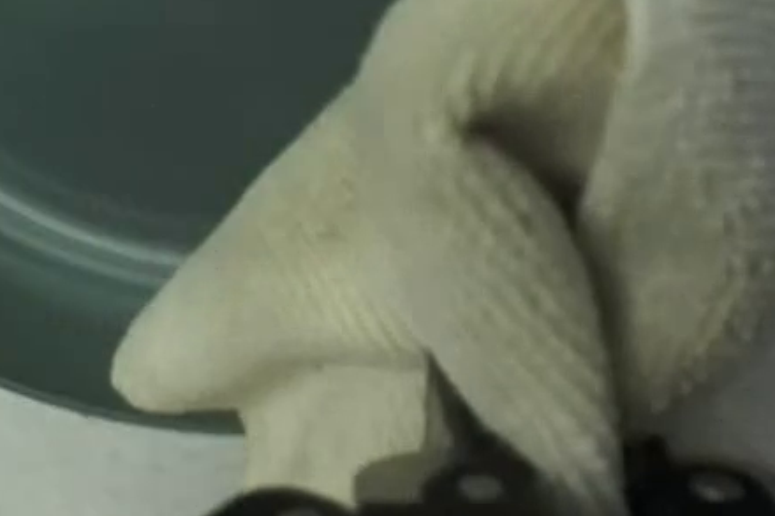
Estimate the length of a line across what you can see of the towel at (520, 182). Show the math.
Physical size ~ 5.5 cm
Edges: (361, 63), (743, 349)
Size in pixels = sqrt((743 - 361)**2 + (349 - 63)**2) = 477 px
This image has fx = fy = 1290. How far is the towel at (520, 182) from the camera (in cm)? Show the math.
Distance = focal length * physical size / size in pixels = 1290 * 5.5 / 477 = 14.9 cm
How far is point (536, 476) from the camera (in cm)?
13.5
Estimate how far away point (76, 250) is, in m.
0.286
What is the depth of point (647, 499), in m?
0.128
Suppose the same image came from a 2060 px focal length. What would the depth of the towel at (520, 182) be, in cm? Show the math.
Distance = focal length * physical size / size in pixels = 2060 * 5.5 / 477 = 23.8 cm
